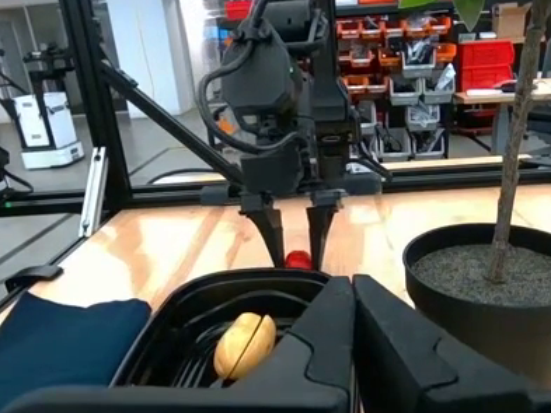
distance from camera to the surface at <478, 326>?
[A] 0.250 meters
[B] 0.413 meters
A
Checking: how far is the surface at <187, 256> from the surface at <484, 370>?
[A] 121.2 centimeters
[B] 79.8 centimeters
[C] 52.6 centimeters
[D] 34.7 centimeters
C
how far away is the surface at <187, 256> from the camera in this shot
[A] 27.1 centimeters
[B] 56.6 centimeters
B
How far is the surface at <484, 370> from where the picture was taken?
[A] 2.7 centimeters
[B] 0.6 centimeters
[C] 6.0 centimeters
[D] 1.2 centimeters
C
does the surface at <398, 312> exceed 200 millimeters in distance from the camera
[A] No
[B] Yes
A
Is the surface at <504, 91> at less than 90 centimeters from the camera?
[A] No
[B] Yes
A
